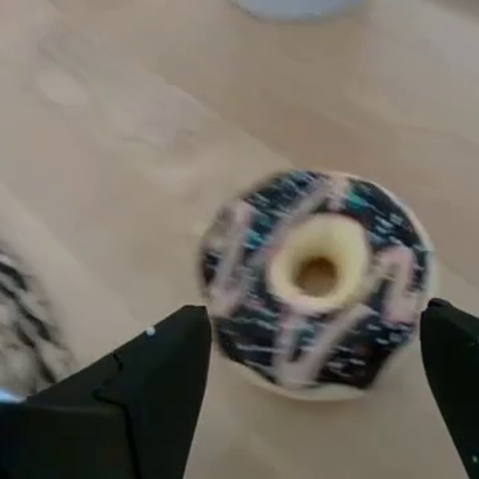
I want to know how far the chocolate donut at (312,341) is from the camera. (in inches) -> 5.1
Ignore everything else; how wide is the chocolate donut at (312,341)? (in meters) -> 0.074
